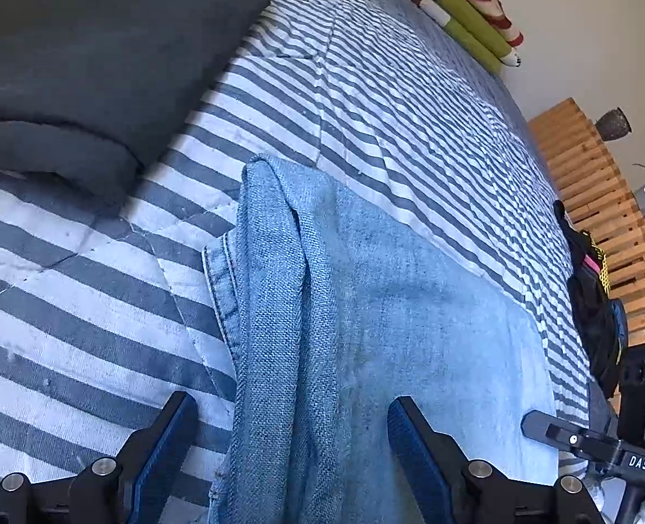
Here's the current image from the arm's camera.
- Which sits further from the lens, the spot at pixel [576, 219] or the spot at pixel [522, 86]?
= spot at pixel [522, 86]
- is the spot at pixel [468, 46] further away than 270 centimeters from cam
= no
- Tell me the distance from the viewpoint to the spot at pixel [491, 55]. Give it in cm. A rough figure will do. Leave out the unit.
= 115
